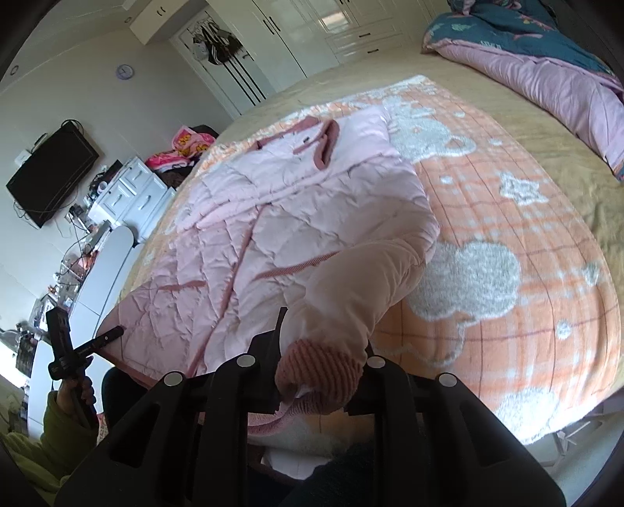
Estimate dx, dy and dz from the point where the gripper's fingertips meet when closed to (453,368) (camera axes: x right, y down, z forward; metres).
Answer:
(0.117, 0.056, 0.027)

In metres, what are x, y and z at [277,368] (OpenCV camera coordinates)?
(-0.011, 0.038, 0.074)

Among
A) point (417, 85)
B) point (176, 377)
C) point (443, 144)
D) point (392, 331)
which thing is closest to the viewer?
point (176, 377)

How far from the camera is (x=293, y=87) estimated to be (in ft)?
4.47

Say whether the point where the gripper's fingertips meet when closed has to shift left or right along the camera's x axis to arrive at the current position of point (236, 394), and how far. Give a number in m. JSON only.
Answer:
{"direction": "left", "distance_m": 0.023}

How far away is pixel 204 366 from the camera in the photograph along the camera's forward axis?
0.858 ft

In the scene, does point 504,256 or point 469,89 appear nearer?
point 504,256

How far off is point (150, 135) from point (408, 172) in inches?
104.10

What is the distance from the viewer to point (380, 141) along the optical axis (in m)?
0.34

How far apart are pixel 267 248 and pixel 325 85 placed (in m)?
1.09

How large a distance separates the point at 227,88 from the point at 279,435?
387.1cm

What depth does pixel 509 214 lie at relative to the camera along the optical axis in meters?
0.20

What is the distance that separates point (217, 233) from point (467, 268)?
0.43 metres

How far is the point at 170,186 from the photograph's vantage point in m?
1.68

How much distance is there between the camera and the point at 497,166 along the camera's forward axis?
0.24 metres

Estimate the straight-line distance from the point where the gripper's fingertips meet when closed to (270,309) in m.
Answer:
0.14

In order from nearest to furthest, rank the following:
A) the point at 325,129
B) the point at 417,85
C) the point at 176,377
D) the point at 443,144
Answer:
1. the point at 176,377
2. the point at 443,144
3. the point at 325,129
4. the point at 417,85

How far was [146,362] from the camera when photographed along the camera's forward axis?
29.8 cm

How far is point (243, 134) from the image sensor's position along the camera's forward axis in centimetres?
104.0

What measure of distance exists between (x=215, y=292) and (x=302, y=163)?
0.804 feet

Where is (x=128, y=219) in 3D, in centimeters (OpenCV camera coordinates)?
(-129.6, -26.3, 133.1)

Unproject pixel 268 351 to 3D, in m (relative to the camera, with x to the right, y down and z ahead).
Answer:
(-0.016, 0.035, 0.083)

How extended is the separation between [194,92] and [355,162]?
343.3 cm

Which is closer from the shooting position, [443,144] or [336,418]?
[336,418]

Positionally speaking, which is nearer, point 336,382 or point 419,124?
point 336,382

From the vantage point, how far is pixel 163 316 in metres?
0.36

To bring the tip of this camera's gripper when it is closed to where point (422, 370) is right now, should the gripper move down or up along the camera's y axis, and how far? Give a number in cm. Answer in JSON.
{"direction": "down", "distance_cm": 6.0}
